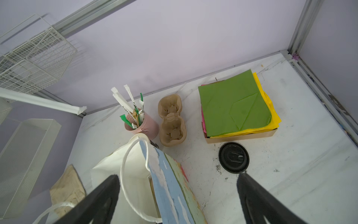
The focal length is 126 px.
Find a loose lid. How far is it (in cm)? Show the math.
Pixel: (234, 157)
Edge pixels: (218, 157), (248, 157)
Span in pixels = 248 - 218 = 30 px
True span: about 8.9 cm
Depth = focal length * true span / span in pixels = 126 * 8.9 / 30 = 37.4 cm
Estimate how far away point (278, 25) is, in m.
0.470
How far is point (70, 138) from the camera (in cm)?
72.9
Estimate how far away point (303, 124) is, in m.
0.383
